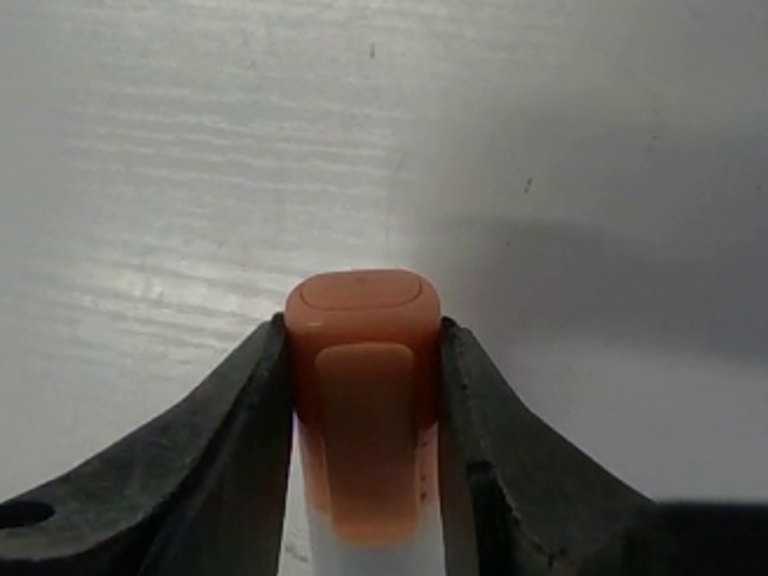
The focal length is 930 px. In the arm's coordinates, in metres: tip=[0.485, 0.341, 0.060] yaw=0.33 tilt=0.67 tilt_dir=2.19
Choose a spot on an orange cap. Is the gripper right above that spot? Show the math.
Orange cap: at (366, 328)
Going straight down, the gripper lands at: (365, 345)
Offset right in the picture ≈ 0.004 m
Offset up in the picture ≈ 0.008 m
Picture right, in the arm's axes = (cos(yaw), sin(yaw)) = (cos(0.33), sin(0.33)) = (0.946, 0.324)
Picture up, in the arm's axes = (-sin(yaw), cos(yaw)) = (-0.324, 0.946)
Move = offset right × picture right + offset up × picture up = 0.004 × (0.946, 0.324) + 0.008 × (-0.324, 0.946) = (0.001, 0.009) m
Target = tip + move = (0.485, 0.341) + (0.001, 0.009) = (0.486, 0.350) m
Distance to move = √(0.001² + 0.009²) = 0.009 m
Lined up (within 0.02 m)? 0.009 < 0.02, so yes
